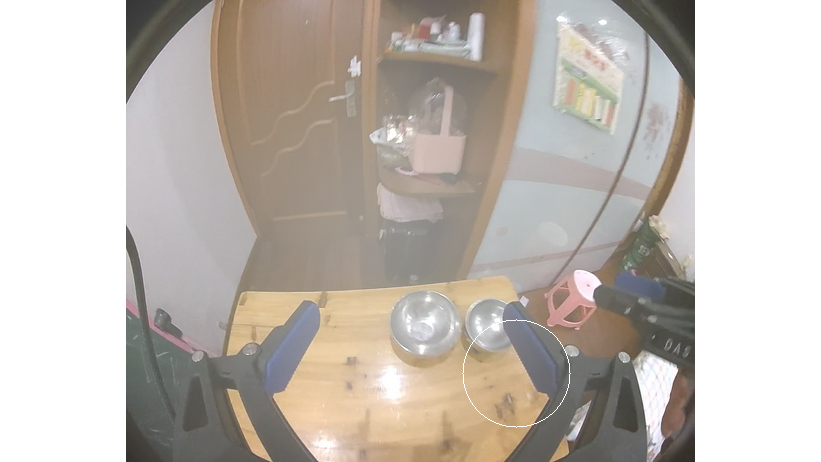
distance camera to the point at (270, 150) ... 97 cm
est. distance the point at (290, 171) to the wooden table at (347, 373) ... 116 cm
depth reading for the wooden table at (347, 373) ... 33 cm
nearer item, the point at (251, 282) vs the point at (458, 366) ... the point at (458, 366)
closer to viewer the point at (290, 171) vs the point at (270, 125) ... the point at (270, 125)
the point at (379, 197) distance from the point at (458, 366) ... 93 cm
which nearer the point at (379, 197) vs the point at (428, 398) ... the point at (428, 398)
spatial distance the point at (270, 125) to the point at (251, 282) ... 98 cm
